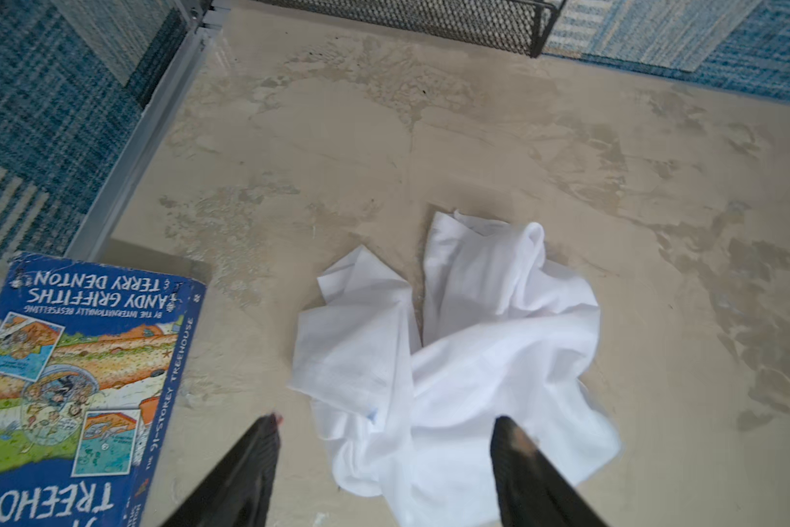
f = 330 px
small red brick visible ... no
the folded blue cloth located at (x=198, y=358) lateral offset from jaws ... can't see any folded blue cloth
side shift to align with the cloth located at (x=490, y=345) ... right: 78 millimeters
